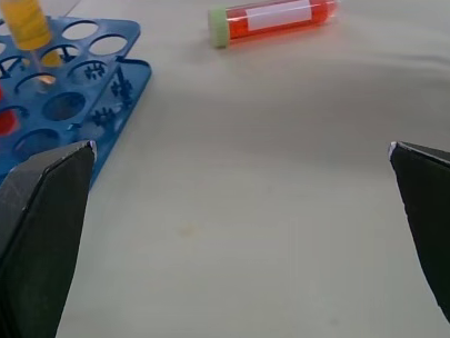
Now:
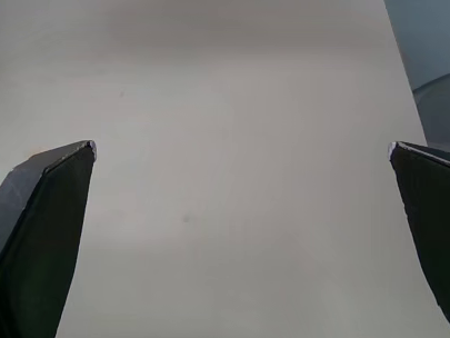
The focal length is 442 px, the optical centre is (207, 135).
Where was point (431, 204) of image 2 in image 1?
on the gripper
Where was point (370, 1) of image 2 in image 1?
out of view
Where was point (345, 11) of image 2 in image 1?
out of view
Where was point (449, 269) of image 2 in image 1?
on the gripper
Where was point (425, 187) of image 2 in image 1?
on the gripper
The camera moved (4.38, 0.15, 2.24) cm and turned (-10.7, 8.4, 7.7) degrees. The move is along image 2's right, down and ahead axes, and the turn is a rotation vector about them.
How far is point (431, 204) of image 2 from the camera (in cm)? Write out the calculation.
Same point in image 1: it moves with the camera, so can't triangulate
Estimated depth ~ 8.6 cm
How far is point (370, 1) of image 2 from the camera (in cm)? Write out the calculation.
Same point in image 1: out of view, so can't triangulate
Estimated depth ~ 27.7 cm
